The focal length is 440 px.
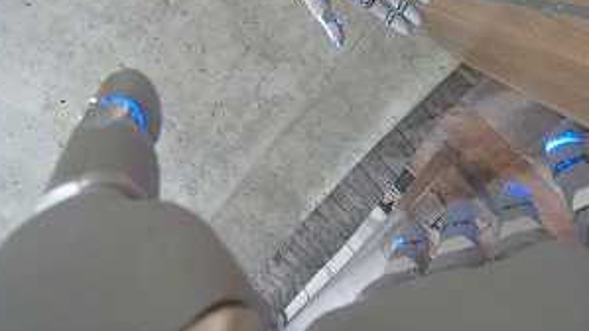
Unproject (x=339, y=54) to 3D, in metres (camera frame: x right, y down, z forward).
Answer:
(0.107, -0.233, 0.985)

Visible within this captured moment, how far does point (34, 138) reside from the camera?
3.129ft

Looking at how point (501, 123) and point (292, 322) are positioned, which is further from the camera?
point (292, 322)

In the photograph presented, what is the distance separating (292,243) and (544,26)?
0.755 metres

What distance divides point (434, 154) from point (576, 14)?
48.1 centimetres

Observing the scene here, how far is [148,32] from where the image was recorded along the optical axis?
90.5 centimetres

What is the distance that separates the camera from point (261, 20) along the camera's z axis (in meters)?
0.930

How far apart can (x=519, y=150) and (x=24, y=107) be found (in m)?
0.954

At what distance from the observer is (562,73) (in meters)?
0.551

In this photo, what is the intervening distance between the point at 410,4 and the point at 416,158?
48.6 centimetres

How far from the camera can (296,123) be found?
3.382 ft

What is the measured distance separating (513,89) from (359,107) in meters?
0.352

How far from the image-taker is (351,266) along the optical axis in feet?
2.940

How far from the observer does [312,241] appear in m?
1.044

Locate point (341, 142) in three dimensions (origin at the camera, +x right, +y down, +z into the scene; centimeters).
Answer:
(12.0, -5.2, 106.9)

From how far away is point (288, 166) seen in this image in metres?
1.072

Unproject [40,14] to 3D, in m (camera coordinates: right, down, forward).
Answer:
(-0.477, -0.263, 0.862)

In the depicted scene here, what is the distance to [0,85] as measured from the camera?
90.2 cm

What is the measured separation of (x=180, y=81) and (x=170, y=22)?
0.372ft
